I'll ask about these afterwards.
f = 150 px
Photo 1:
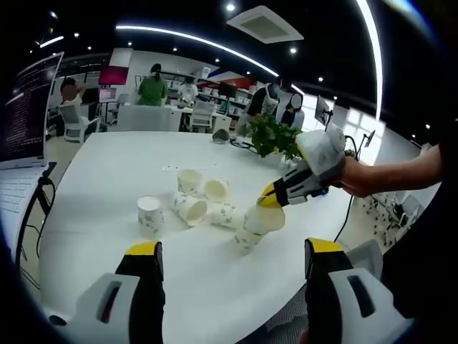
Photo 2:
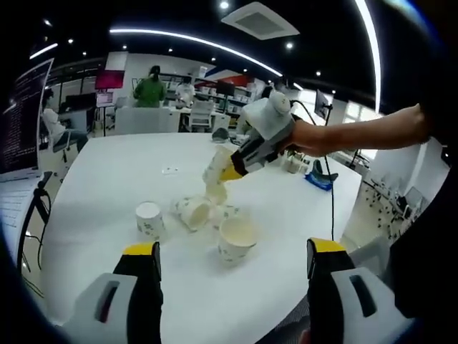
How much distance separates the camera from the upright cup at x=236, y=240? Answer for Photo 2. around 24.5 cm
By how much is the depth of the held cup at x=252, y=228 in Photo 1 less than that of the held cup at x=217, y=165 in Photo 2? 5.3 cm
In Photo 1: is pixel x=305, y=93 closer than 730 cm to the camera yes
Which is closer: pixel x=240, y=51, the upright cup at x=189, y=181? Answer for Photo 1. the upright cup at x=189, y=181
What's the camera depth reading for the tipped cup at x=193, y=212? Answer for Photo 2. around 33.0 cm
